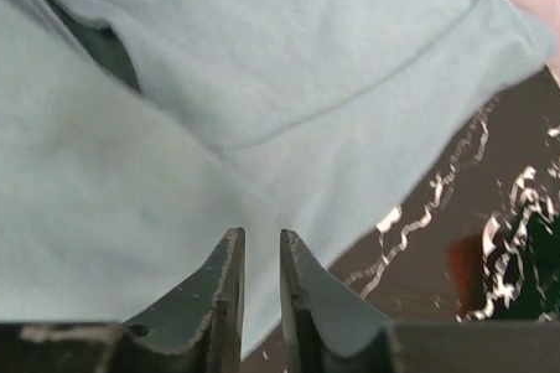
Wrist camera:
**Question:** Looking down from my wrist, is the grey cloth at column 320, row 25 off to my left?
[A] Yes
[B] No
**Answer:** [B] No

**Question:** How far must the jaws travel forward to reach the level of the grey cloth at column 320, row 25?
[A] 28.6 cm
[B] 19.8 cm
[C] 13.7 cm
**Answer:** [C] 13.7 cm

